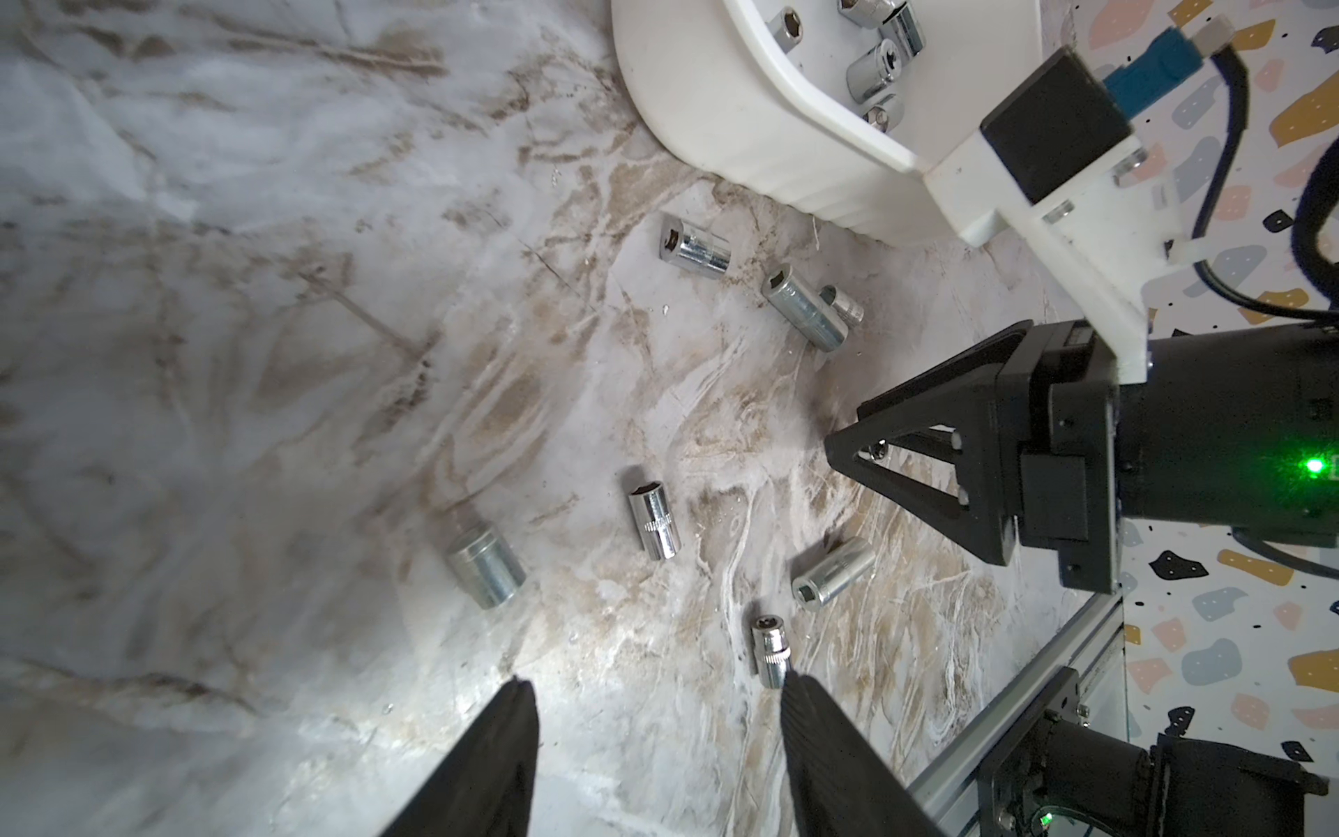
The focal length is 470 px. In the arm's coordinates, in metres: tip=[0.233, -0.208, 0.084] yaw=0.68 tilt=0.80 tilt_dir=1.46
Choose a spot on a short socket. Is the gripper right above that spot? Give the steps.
Short socket: at (648, 501)
Where the gripper would land: (529, 612)
Offset right in the picture ≈ 0.038 m
Offset up in the picture ≈ 0.032 m
Picture right, in the arm's axes = (cos(yaw), sin(yaw)) = (cos(0.68), sin(0.68)) = (0.778, 0.629)
Picture up, in the arm's axes = (-sin(yaw), cos(yaw)) = (-0.629, 0.778)
Move = offset right × picture right + offset up × picture up = 0.038 × (0.778, 0.629) + 0.032 × (-0.629, 0.778) = (0.009, 0.049) m
Goal = tip + move = (0.233, -0.208) + (0.009, 0.049) = (0.242, -0.159) m
Length of the move = √(0.009² + 0.049²) = 0.050 m
Lined up (within 0.02 m)? 0.050 ≥ 0.02, so no
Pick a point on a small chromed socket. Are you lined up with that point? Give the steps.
Small chromed socket: at (694, 251)
Where the gripper would land: (529, 612)
Offset right in the picture ≈ 0.057 m
Offset up in the picture ≈ 0.123 m
Picture right, in the arm's axes = (cos(yaw), sin(yaw)) = (cos(0.68), sin(0.68)) = (0.778, 0.629)
Picture up, in the arm's axes = (-sin(yaw), cos(yaw)) = (-0.629, 0.778)
Move = offset right × picture right + offset up × picture up = 0.057 × (0.778, 0.629) + 0.123 × (-0.629, 0.778) = (-0.033, 0.132) m
Goal = tip + move = (0.233, -0.208) + (-0.033, 0.132) = (0.200, -0.076) m
Length of the move = √((-0.033)² + 0.132²) = 0.136 m
Lined up (within 0.02 m)? 0.136 ≥ 0.02, so no
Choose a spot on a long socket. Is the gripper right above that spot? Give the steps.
Long socket: at (788, 291)
Where the gripper would land: (529, 612)
Offset right in the picture ≈ 0.110 m
Offset up in the picture ≈ 0.118 m
Picture right, in the arm's axes = (cos(yaw), sin(yaw)) = (cos(0.68), sin(0.68)) = (0.778, 0.629)
Picture up, in the arm's axes = (-sin(yaw), cos(yaw)) = (-0.629, 0.778)
Move = offset right × picture right + offset up × picture up = 0.110 × (0.778, 0.629) + 0.118 × (-0.629, 0.778) = (0.011, 0.161) m
Goal = tip + move = (0.233, -0.208) + (0.011, 0.161) = (0.244, -0.047) m
Length of the move = √(0.011² + 0.161²) = 0.161 m
Lined up (within 0.02 m)? 0.161 ≥ 0.02, so no
